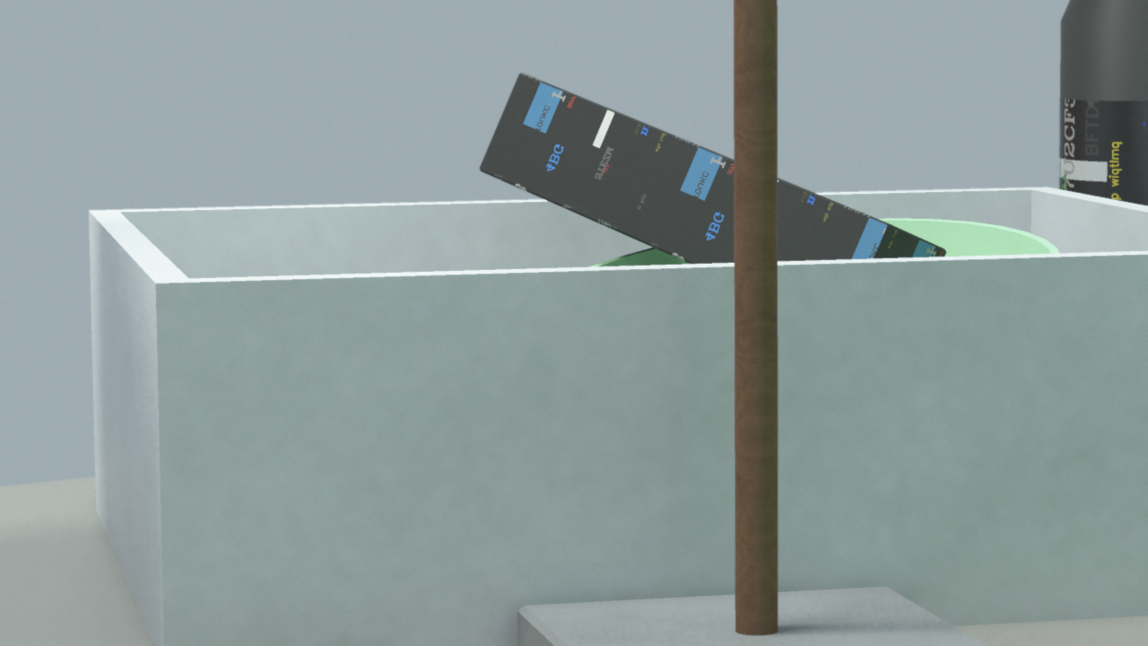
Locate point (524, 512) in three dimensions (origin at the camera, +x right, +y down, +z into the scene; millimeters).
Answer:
(-16, 60, 1029)

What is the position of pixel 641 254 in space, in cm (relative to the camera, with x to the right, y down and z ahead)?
(2.6, -2.6, 124.3)

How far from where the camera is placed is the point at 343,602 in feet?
3.346

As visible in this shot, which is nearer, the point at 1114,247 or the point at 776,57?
the point at 776,57

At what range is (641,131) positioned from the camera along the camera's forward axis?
1219 millimetres

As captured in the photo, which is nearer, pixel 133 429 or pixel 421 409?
pixel 421 409

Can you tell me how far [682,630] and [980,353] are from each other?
0.146 m

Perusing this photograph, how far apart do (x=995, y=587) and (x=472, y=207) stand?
330mm

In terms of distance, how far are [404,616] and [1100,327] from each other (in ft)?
0.807

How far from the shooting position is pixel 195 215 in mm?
1286

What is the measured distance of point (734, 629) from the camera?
3.245 ft

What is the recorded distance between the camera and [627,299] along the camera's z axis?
1.029 meters

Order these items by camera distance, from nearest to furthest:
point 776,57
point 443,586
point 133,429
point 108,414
point 776,57 < point 443,586 < point 133,429 < point 108,414

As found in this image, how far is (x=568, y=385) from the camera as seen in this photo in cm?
102.8

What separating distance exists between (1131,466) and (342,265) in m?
0.365

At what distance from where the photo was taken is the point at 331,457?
3.327ft

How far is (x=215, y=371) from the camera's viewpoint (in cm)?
100.3
